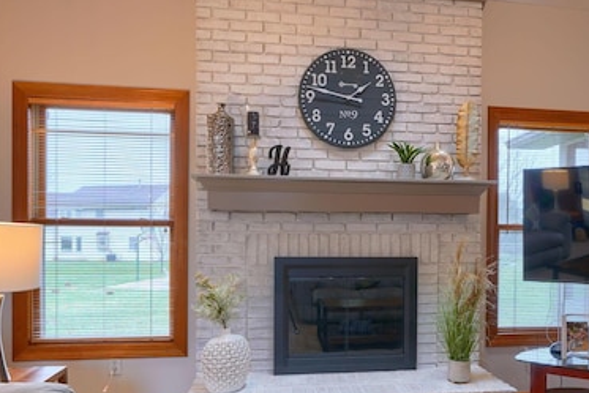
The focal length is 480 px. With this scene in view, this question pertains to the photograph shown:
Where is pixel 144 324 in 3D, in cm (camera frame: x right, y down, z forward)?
(-103, 90, 339)

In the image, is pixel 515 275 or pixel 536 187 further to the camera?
pixel 515 275

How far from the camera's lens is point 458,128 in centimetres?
327

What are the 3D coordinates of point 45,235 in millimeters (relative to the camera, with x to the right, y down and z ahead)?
(-1663, 283, 3413)

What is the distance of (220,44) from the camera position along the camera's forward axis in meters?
3.31

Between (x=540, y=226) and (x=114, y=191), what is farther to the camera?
(x=114, y=191)

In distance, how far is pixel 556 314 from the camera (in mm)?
3480

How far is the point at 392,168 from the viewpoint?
3.31 meters

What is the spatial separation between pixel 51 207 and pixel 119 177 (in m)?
0.48

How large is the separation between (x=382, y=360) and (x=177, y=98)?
226cm

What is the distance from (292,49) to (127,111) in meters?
1.21

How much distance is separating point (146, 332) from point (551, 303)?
3034mm

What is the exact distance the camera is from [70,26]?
341 cm

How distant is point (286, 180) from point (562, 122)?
2227 millimetres

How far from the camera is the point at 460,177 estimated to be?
10.6 ft

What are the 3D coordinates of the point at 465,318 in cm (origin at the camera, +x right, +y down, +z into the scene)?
(108, 77, 288)

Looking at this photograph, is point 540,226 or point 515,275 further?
point 515,275

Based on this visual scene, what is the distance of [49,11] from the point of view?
11.2ft

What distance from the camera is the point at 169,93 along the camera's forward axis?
3.43 meters

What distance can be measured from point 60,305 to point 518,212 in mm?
3396

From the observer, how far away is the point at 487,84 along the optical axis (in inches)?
140
